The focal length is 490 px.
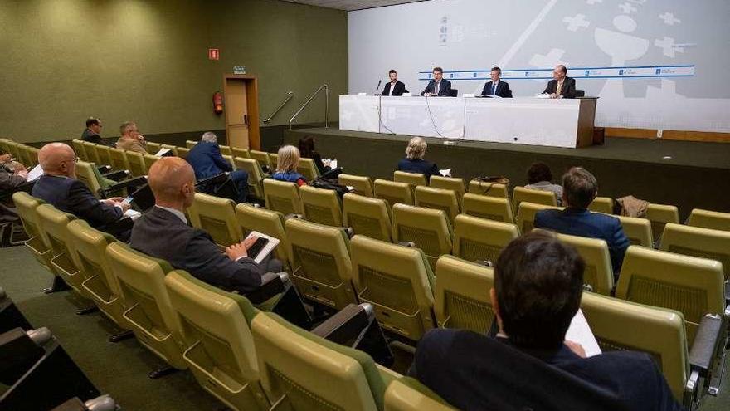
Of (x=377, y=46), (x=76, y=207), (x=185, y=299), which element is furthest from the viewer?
(x=377, y=46)

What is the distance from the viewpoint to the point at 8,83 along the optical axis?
7.97 meters

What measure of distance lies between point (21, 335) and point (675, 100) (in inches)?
359

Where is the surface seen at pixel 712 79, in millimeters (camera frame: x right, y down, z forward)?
(5394, -1959, 7645)

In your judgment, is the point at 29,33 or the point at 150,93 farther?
the point at 150,93

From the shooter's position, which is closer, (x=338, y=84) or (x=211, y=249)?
(x=211, y=249)

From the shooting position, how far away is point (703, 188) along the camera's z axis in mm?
5312

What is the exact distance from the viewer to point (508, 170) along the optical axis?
667cm

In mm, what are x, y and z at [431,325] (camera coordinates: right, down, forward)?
(305, 549, 2244)

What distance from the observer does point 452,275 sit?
1854 mm

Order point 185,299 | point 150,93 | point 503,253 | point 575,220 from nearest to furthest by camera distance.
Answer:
point 503,253 → point 185,299 → point 575,220 → point 150,93

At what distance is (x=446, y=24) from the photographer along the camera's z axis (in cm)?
1061

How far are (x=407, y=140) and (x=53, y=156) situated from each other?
532 centimetres

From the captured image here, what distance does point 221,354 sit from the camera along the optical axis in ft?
5.52

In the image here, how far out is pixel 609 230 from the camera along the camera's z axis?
2.55 m

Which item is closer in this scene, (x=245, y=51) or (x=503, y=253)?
(x=503, y=253)

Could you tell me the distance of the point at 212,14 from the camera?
1026cm

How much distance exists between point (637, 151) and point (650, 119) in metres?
2.16

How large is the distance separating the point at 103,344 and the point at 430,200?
2520 millimetres

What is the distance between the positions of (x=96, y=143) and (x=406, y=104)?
16.4 feet

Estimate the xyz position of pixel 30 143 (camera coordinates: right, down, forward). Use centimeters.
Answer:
(-564, -105, 829)

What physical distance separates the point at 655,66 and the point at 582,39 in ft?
4.32

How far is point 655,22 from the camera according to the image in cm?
795
